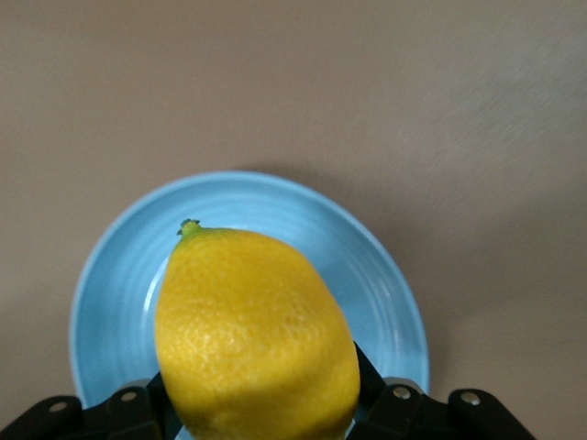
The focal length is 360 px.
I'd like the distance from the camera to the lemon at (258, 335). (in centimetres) Around 10.5 cm.
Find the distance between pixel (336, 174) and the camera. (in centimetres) Estimated at 19.2 cm.
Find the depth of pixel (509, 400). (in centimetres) About 18.2 cm.
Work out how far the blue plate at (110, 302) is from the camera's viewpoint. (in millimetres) Roughly 205 mm.
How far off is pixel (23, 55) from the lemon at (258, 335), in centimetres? I get 24.8 cm.
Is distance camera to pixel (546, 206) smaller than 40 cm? Yes.
